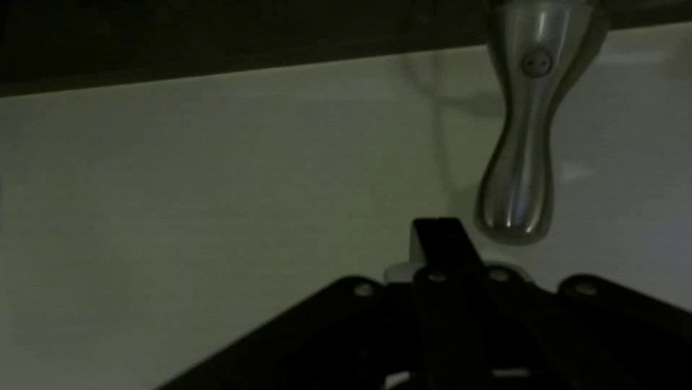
What's the camera's distance to the handle near (521, 164)?
Answer:
0.206 meters
Camera-to-point at (49, 174) range?
Answer:
0.420 meters
In this image, which is closer: the point at (27, 327) or the point at (507, 79)?
Answer:
The point at (507, 79)
The point at (258, 177) — depth?
Answer:
0.363 meters
Compare the depth of the point at (669, 232) and the point at (48, 202); which is closer to the camera?
Answer:
The point at (669, 232)
The point at (258, 177) from the handle near (521, 164), distance?
Answer:
0.203 meters
What distance is the point at (165, 255) from the camera at?
Answer:
0.370 meters
